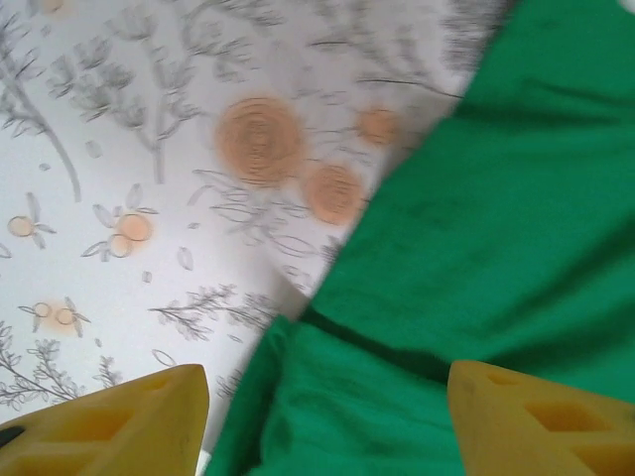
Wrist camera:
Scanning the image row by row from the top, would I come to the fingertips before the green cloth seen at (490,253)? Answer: No.
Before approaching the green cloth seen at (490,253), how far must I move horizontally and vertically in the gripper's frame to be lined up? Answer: Go 8.6 cm to the right and 2.2 cm down.
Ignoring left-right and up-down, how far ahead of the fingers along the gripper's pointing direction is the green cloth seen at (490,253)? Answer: 10.7 cm more.
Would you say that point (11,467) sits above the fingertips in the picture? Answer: No.
